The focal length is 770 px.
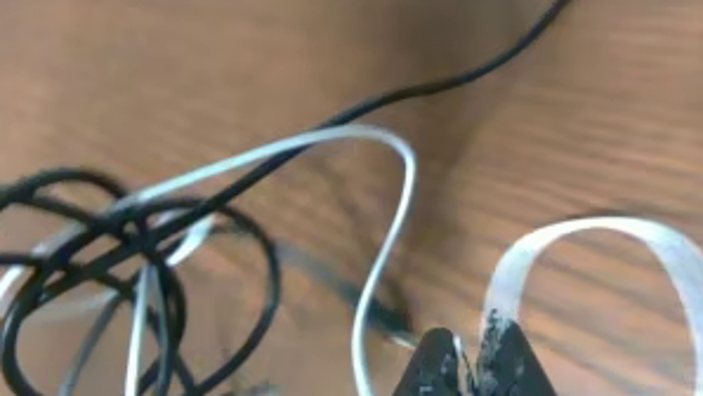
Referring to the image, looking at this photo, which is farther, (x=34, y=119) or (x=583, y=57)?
(x=34, y=119)

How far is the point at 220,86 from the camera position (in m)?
0.44

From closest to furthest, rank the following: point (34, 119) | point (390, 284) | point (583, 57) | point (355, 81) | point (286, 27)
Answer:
point (583, 57)
point (390, 284)
point (355, 81)
point (286, 27)
point (34, 119)

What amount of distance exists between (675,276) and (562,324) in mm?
47

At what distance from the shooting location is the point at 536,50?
313 millimetres

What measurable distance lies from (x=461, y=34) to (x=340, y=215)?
0.10 m

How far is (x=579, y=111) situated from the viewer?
296mm

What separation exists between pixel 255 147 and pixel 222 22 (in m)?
0.09

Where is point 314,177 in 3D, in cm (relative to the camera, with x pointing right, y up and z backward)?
(-1.7, 1.0, -38.2)

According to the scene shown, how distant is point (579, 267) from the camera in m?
0.28

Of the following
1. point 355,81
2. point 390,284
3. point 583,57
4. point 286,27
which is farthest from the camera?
point 286,27

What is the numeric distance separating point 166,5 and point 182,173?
118mm

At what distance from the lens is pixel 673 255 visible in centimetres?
26.2

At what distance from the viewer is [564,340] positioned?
0.931 ft

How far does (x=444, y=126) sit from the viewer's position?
1.106ft

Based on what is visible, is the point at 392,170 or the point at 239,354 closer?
the point at 392,170

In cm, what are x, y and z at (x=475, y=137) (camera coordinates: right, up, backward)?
(5.4, 2.6, -32.5)

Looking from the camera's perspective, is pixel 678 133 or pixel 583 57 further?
pixel 583 57

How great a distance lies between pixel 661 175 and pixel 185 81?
0.29 m

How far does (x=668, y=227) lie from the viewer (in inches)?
10.43

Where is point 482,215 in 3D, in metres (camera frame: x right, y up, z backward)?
(0.055, -0.007, -0.316)

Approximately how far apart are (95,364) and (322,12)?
238mm

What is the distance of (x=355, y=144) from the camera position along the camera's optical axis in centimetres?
36.8
